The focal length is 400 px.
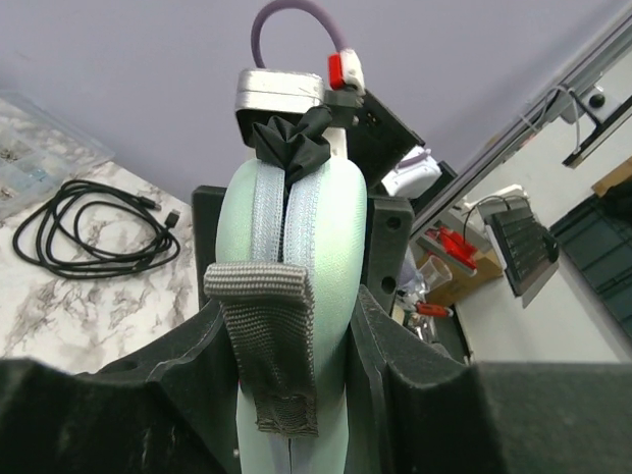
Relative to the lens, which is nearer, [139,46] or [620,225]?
[139,46]

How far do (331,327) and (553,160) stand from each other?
324.4 cm

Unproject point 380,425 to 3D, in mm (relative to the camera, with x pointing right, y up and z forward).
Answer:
(10, -31, 64)

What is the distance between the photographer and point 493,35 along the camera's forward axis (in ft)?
2.131

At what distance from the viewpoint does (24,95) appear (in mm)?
736

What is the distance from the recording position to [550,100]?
0.676 metres

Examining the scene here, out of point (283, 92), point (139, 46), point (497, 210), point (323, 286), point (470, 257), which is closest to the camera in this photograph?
point (323, 286)

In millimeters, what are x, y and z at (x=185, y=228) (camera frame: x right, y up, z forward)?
(-252, 16, 768)

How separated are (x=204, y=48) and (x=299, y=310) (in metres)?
0.713

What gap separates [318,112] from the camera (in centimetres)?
12.7

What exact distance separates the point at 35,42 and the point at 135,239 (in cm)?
38.0

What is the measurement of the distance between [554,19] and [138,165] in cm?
79.3

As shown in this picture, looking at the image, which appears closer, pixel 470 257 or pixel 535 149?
pixel 470 257

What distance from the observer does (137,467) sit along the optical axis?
0.056 meters

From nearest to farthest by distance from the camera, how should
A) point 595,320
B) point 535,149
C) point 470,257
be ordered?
point 470,257 → point 595,320 → point 535,149

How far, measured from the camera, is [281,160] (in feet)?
0.377

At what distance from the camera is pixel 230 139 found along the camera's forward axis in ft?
2.570

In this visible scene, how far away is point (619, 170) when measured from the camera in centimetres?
238.9

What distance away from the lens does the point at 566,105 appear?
670 millimetres

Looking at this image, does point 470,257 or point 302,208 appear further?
point 470,257

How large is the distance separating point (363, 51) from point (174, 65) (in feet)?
1.085

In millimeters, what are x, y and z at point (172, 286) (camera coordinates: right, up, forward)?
(-236, -82, 657)

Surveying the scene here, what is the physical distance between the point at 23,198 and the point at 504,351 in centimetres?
259.7
